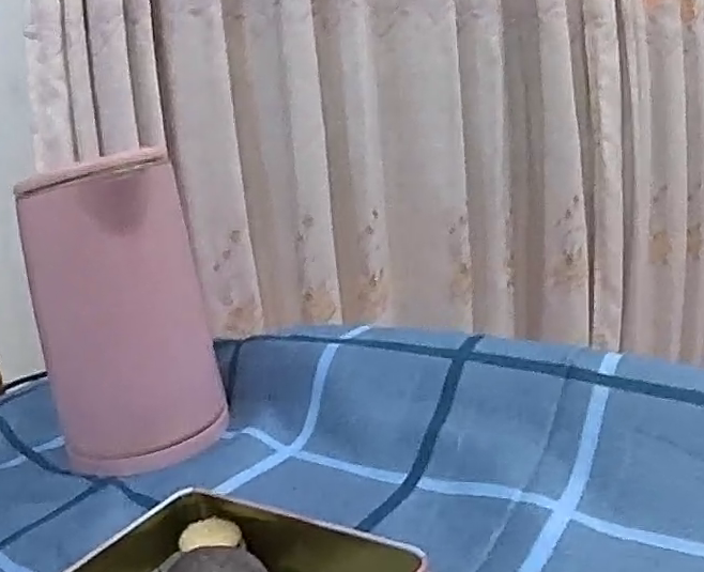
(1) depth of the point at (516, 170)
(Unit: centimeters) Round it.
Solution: 141
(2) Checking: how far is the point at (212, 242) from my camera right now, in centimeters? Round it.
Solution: 113
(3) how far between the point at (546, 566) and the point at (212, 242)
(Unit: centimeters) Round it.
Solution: 92
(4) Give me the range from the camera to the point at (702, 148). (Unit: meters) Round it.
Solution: 1.69
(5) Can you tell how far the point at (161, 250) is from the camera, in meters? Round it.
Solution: 0.45
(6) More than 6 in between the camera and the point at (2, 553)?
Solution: yep
